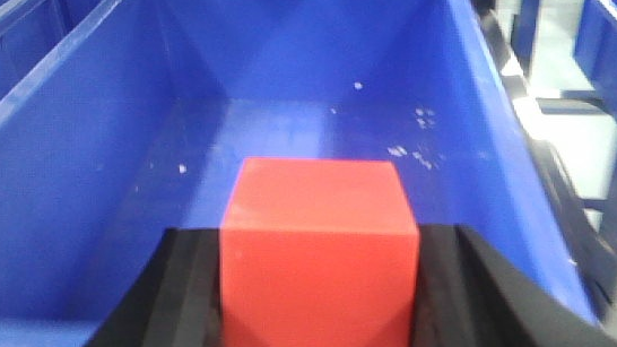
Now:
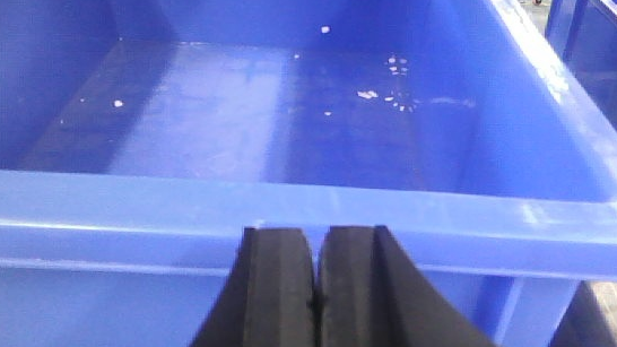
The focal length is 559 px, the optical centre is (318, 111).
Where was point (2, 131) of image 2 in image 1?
[95, 211]
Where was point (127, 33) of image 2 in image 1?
[183, 93]
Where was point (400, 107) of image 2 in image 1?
[427, 164]
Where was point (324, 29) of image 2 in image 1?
[357, 85]
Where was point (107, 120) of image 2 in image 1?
[175, 186]
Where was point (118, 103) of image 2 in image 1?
[182, 168]
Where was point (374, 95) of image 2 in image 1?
[403, 152]
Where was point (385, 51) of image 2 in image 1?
[413, 101]
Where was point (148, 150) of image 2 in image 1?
[211, 216]
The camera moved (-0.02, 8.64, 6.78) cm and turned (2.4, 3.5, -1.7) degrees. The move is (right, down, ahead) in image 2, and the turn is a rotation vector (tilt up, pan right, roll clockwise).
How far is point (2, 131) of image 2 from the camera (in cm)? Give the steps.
In image 1: (95, 211)
Lens distortion: small
With the camera's turn undone = (95, 211) rotated by (-2.4, -3.5, 1.7) degrees = (49, 231)
Parallax in y = 231 − 131 = 100 px
Pixels from centre = 231 − 111 = 120 px
Depth = (focal length × move down − pixels from centre × move ahead) ÷ parallax = (559 × 8.64 − 120 × 6.78) ÷ 100 = (4829.76 − 813.6) ÷ 100 = 4016.16 ÷ 100 = 40.2 cm
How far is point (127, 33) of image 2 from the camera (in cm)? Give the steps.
In image 1: (183, 93)
Lens distortion: small
With the camera's turn undone = (183, 93) rotated by (-2.4, -3.5, 1.7) degrees = (147, 112)
Parallax in y = 112 − 33 = 79 px
Pixels from centre = 112 − 111 = 1 px
Depth = (focal length × move down − pixels from centre × move ahead) ÷ parallax = (559 × 8.64 − 1 × 6.78) ÷ 79 = (4829.76 − 6.78) ÷ 79 = 4822.98 ÷ 79 = 61.1 cm
